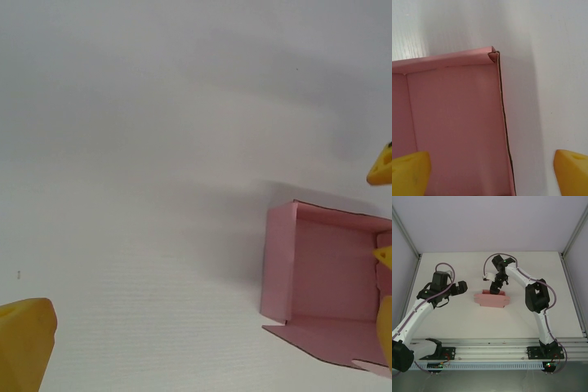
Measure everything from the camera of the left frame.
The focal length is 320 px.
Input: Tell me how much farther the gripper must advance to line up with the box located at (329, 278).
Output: Approximately 19.5 centimetres
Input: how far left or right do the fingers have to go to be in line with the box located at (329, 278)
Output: 12.6 centimetres right
